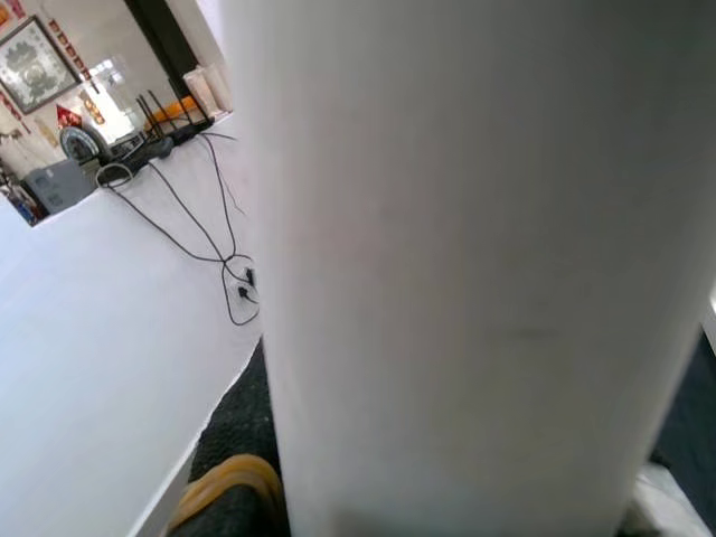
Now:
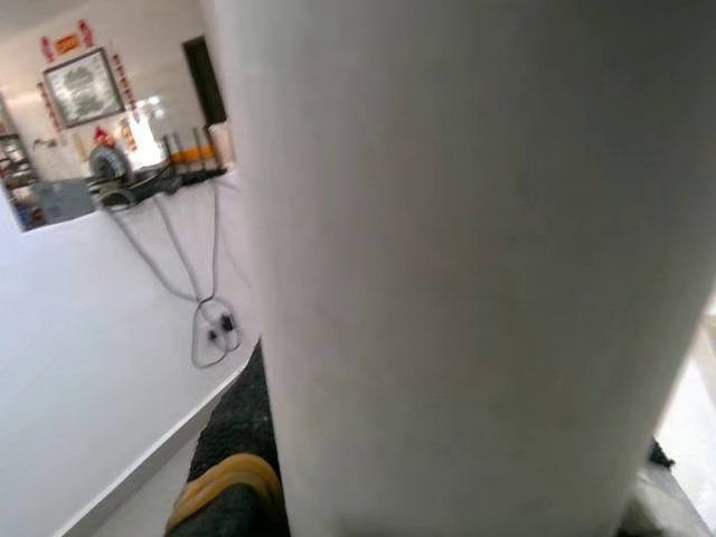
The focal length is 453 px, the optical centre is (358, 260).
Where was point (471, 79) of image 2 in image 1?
out of view
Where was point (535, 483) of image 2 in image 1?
out of view
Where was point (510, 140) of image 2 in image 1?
out of view
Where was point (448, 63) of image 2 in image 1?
out of view
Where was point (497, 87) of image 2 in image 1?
out of view
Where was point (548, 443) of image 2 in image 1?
out of view
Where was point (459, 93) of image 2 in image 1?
out of view
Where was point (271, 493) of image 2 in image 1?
on the gripper
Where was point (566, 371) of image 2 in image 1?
out of view
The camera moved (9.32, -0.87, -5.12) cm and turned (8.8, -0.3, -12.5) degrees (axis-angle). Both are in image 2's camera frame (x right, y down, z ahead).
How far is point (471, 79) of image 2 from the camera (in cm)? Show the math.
Same point in image 1: out of view, so can't triangulate
Estimated depth: about 3.9 cm
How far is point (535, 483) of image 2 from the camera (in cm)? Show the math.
Same point in image 1: out of view, so can't triangulate
Estimated depth: about 5.2 cm
